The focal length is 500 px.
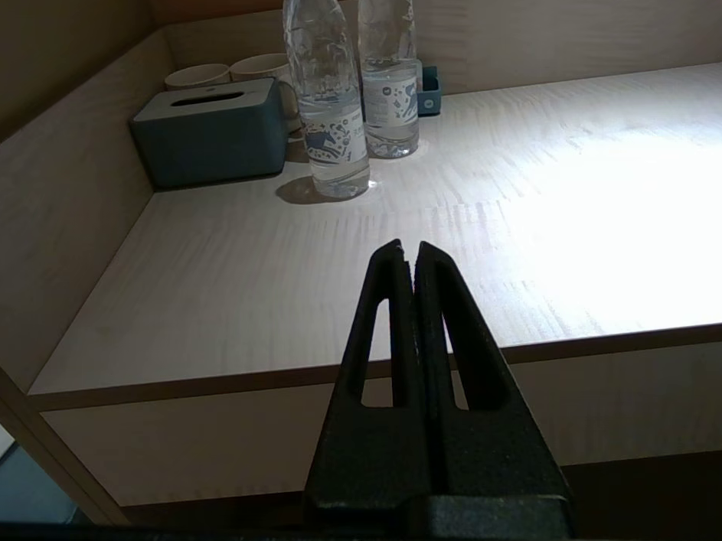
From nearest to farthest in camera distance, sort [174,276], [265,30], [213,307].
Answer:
[213,307]
[174,276]
[265,30]

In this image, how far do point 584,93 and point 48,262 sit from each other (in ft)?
2.275

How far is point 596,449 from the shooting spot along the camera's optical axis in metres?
0.436

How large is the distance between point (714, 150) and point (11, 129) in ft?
2.237

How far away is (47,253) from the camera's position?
0.423m

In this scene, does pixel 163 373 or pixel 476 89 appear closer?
pixel 163 373

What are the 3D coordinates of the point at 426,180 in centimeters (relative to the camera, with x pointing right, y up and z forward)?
(7.3, 10.1, 56.0)

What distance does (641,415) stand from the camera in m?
0.409

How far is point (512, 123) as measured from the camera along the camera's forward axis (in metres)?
0.652

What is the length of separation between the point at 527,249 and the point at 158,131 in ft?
1.370

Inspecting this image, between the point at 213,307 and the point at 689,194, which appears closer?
the point at 213,307

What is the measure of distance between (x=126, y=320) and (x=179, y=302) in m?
0.046

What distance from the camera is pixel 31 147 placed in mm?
416

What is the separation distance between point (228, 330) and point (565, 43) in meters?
0.635

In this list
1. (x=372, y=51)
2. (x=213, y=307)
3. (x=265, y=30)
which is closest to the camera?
(x=213, y=307)

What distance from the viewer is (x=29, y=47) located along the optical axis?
445mm

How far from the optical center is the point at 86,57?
0.532m

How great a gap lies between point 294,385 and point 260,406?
0.036m

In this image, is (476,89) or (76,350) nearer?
(76,350)

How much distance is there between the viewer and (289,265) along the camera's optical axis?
465 mm

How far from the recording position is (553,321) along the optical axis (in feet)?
1.219

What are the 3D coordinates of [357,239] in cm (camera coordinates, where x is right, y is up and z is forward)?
(-0.3, 2.9, 48.4)

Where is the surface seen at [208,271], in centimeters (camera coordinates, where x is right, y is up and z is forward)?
(-14.5, -0.1, 47.5)
